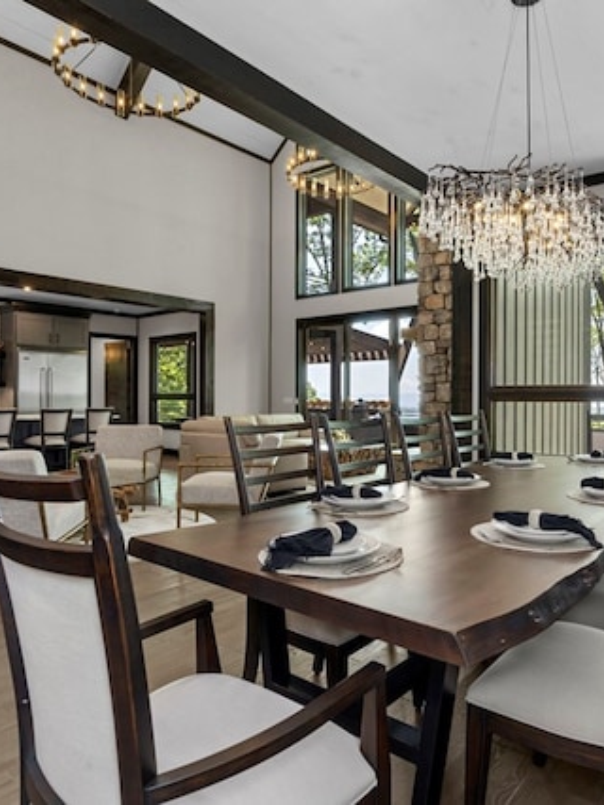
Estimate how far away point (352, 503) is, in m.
1.877
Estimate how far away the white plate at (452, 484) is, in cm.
237.5
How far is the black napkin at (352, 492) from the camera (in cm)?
199.8
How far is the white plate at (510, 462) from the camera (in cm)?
306.2
